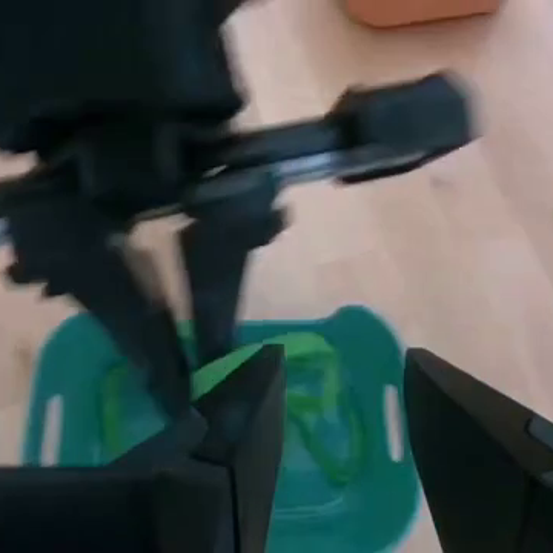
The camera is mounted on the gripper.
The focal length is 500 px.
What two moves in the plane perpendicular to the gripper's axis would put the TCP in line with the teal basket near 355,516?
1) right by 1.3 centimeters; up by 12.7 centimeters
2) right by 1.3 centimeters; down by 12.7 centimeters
2
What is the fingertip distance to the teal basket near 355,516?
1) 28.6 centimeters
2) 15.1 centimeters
2
